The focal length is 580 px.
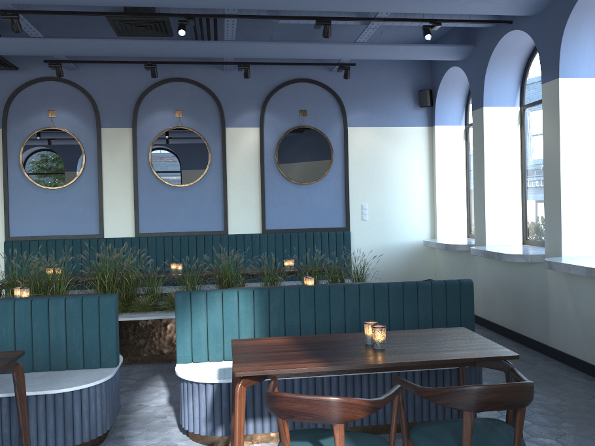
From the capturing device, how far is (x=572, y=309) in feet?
17.4

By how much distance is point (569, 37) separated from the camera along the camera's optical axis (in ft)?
17.5

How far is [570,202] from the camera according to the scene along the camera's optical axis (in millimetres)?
5443

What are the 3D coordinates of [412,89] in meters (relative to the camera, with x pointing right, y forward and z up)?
(1.72, 8.62, 2.00)

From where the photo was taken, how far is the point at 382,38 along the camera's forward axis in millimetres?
8254

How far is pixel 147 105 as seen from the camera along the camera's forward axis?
8140 millimetres

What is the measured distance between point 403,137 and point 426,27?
264cm

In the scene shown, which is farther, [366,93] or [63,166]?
[366,93]

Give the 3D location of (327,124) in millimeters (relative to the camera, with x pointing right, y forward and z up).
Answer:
(446, 8475, 1444)

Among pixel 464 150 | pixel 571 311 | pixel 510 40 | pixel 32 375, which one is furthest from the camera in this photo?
pixel 464 150

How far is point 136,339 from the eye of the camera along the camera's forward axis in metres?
5.78

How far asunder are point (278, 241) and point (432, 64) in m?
3.50

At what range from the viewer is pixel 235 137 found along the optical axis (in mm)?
8307

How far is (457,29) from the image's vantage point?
7.65 metres

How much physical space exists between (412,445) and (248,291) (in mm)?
1720

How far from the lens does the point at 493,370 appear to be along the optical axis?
17.3 feet

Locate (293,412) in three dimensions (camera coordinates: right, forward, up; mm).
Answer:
(-17, 2323, -756)

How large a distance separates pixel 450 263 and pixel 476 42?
2.99 m

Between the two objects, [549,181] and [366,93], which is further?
[366,93]

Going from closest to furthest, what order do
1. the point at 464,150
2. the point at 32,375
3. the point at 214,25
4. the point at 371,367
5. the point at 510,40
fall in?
the point at 371,367 → the point at 32,375 → the point at 510,40 → the point at 214,25 → the point at 464,150

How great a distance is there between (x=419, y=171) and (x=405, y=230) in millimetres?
917

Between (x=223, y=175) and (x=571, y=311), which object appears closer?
(x=571, y=311)

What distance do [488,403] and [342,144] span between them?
6.42m
